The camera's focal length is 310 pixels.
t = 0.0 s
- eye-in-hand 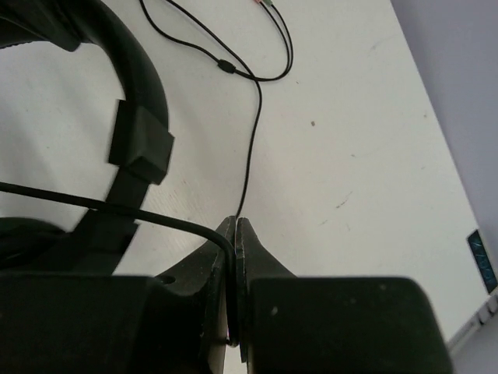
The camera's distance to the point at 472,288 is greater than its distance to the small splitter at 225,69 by 132 mm.
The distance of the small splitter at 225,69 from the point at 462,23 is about 321 mm.
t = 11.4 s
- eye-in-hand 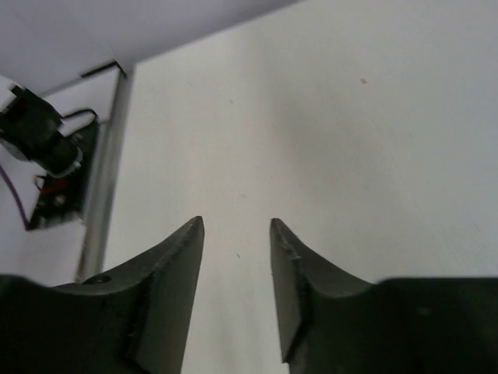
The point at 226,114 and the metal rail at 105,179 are 228 mm apart.
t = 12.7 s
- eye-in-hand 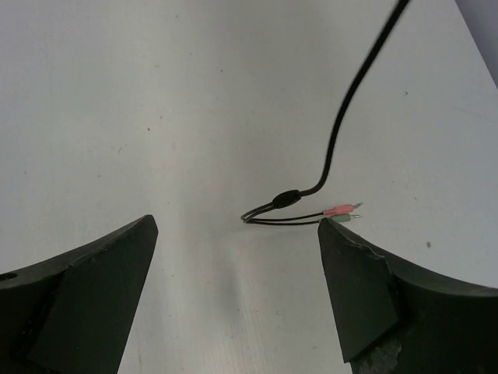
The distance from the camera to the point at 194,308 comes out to 280 mm.
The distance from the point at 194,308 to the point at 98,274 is 203 mm.
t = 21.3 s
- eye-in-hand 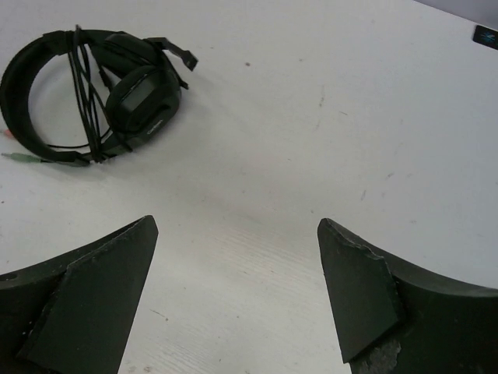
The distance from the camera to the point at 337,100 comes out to 398 mm.
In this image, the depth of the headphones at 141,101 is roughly 320 mm.
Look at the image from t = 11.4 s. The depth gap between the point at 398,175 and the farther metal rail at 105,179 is 151 mm.
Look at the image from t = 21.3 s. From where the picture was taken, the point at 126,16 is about 433 mm away.
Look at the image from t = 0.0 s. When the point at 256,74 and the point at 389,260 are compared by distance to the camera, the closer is the point at 256,74.
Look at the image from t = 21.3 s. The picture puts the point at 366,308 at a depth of 93 mm.
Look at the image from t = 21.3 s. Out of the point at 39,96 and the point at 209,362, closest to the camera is the point at 209,362.
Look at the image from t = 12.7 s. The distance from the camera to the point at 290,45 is 402 mm.
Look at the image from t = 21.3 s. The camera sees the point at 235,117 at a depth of 387 mm.
